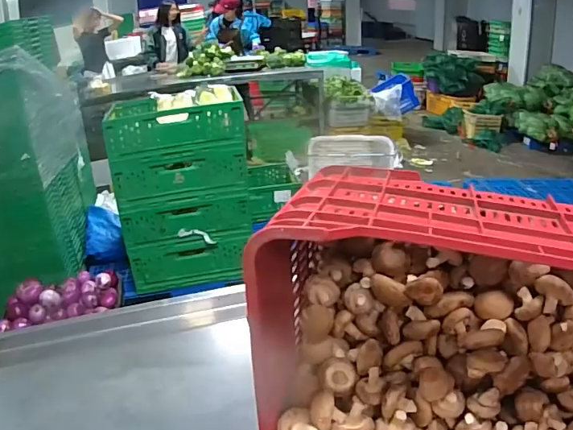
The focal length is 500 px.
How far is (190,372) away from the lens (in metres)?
0.846

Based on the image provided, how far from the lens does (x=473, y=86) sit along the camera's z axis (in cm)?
498.7

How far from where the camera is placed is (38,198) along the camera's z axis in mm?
2026

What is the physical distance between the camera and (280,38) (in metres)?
6.527

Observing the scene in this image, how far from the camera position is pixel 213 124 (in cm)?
204.6

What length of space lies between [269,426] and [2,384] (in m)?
0.610

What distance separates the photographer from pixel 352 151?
254.6 cm

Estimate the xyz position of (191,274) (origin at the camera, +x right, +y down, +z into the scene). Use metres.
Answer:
(-0.413, 0.252, 2.127)

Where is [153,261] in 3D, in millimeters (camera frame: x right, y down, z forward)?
(-579, 190, 2102)

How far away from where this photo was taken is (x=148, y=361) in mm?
873

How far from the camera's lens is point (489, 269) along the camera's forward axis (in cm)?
58.1

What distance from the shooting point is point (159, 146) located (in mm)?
2012

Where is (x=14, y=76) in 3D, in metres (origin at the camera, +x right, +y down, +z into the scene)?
(-1.110, -0.617, 1.773)
